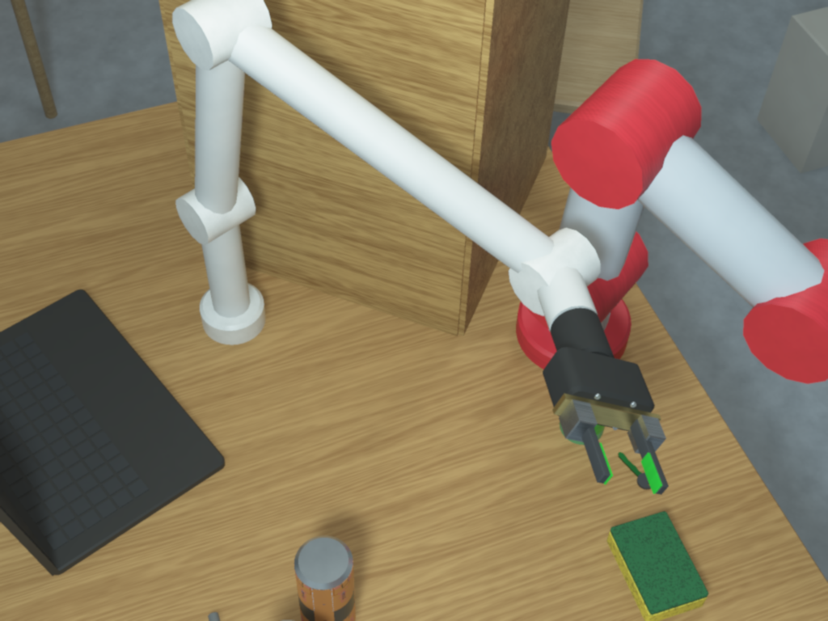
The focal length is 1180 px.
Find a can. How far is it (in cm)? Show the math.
Location: (325, 580)
Opposite edges: (295, 580), (354, 577)
Apparent size = sqrt((354 - 295)^2 + (580 - 577)^2) = 59 px
Physical size: about 5.2 cm
Depth = focal length * physical size / apparent size = 1180 * 5.2 / 59 = 104.0 cm
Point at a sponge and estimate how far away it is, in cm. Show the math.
Location: (656, 567)
Opposite edges: (635, 520), (679, 613)
Apparent size = sqrt((679 - 635)^2 + (613 - 520)^2) = 103 px
Physical size: about 10.1 cm
Depth = focal length * physical size / apparent size = 1180 * 10.1 / 103 = 115.7 cm
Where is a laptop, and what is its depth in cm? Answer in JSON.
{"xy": [87, 435], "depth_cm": 127.8}
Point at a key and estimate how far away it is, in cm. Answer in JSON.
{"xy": [635, 471], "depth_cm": 127.5}
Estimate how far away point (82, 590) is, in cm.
118.1
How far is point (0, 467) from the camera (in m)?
1.251
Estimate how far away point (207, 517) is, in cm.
123.4
